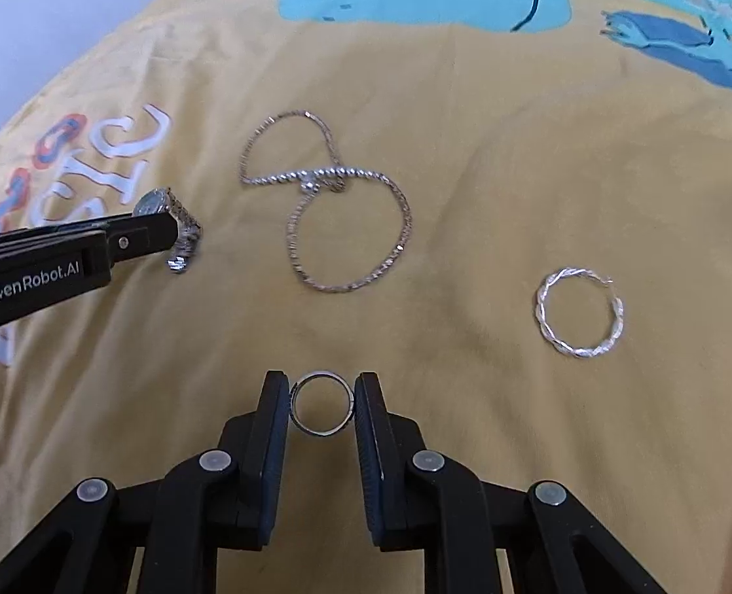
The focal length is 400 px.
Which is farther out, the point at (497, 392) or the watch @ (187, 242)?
The watch @ (187, 242)

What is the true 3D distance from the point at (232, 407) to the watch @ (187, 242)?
9.6 cm

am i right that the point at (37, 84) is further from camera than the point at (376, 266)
Yes

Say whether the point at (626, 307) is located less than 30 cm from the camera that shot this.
Yes

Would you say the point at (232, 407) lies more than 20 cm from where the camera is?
No

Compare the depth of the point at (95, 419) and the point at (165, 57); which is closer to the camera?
The point at (95, 419)

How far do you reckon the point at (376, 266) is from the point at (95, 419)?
14.8 cm

